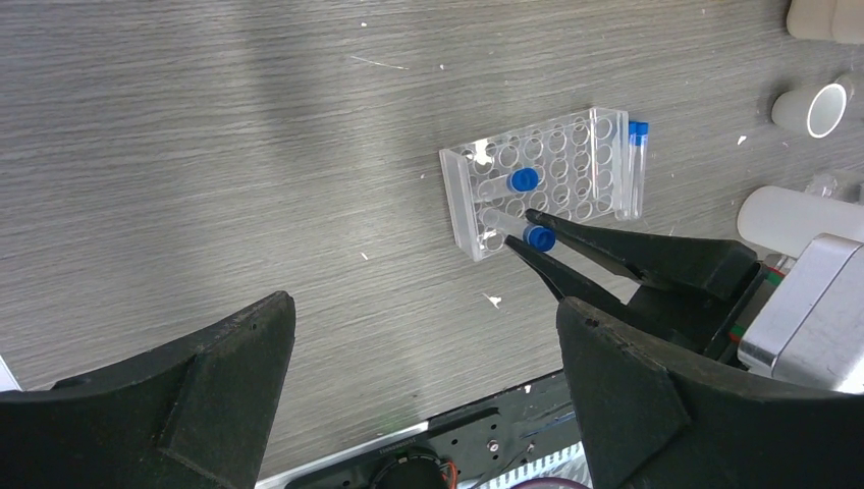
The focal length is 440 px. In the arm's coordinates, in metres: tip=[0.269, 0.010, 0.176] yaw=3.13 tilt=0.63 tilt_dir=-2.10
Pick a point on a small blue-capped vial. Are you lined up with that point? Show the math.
Small blue-capped vial: at (520, 182)
Spot straight below the gripper: (344, 198)
Offset right in the picture ≈ 0.119 m
Offset up in the picture ≈ 0.008 m
Picture right, in the arm's axes = (cos(yaw), sin(yaw)) = (cos(3.13), sin(3.13)) = (-1.000, 0.012)
Picture up, in the arm's axes = (-sin(yaw), cos(yaw)) = (-0.012, -1.000)
Move = offset right × picture right + offset up × picture up = 0.119 × (-1.000, 0.012) + 0.008 × (-0.012, -1.000) = (-0.119, -0.007) m
New position = tip + move = (0.269, 0.010) + (-0.119, -0.007) = (0.150, 0.003) m
Distance to move = √((-0.119)² + (-0.007)²) = 0.119 m
Lined up (within 0.02 m)? 0.119 ≥ 0.02, so no
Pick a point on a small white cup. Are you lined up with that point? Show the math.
Small white cup: at (808, 109)
Spot straight below the gripper: (344, 198)
Offset right in the picture ≈ 0.393 m
Offset up in the picture ≈ 0.057 m
Picture right, in the arm's axes = (cos(yaw), sin(yaw)) = (cos(3.13), sin(3.13)) = (-1.000, 0.012)
Picture up, in the arm's axes = (-sin(yaw), cos(yaw)) = (-0.012, -1.000)
Move = offset right × picture right + offset up × picture up = 0.393 × (-1.000, 0.012) + 0.057 × (-0.012, -1.000) = (-0.394, -0.052) m
New position = tip + move = (0.269, 0.010) + (-0.394, -0.052) = (-0.125, -0.042) m
Distance to move = √((-0.394)² + (-0.052)²) = 0.397 m
Lined up (within 0.02 m)? 0.397 ≥ 0.02, so no
